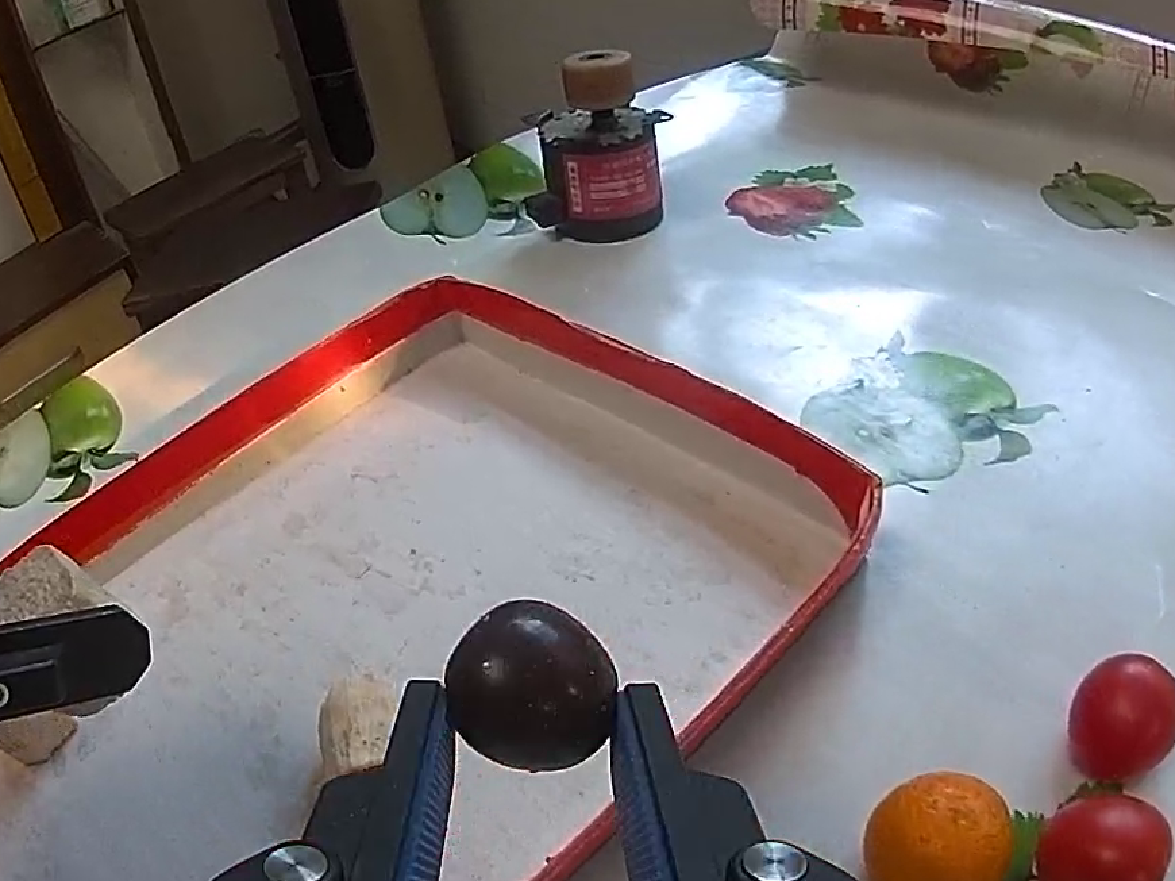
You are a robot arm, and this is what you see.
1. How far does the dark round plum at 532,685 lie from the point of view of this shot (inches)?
Approximately 4.4 in
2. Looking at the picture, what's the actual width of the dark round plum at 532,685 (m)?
Approximately 0.025 m
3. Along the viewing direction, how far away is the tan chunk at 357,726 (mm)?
Approximately 196 mm
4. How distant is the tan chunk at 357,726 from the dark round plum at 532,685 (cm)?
Approximately 9.9 cm
